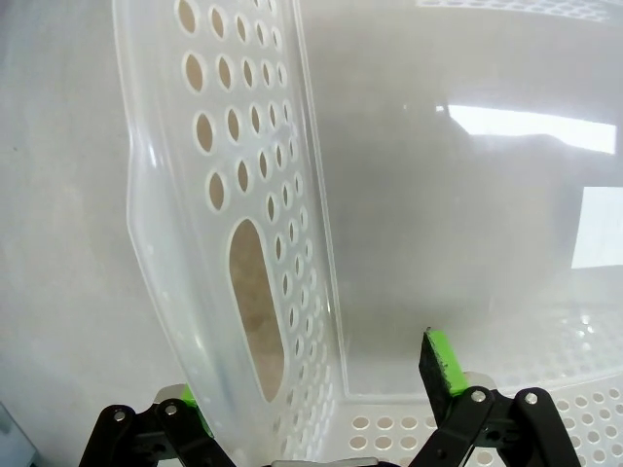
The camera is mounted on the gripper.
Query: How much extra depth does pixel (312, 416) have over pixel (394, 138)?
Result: Around 0.021 m, I think.
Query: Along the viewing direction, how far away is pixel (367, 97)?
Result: Pixel (367, 97) sits about 0.115 m away.
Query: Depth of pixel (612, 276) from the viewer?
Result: Approximately 0.124 m.
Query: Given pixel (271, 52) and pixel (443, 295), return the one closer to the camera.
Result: pixel (271, 52)
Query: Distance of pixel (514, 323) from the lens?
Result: 0.141 m.
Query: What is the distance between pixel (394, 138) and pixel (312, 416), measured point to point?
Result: Just about 0.118 m.
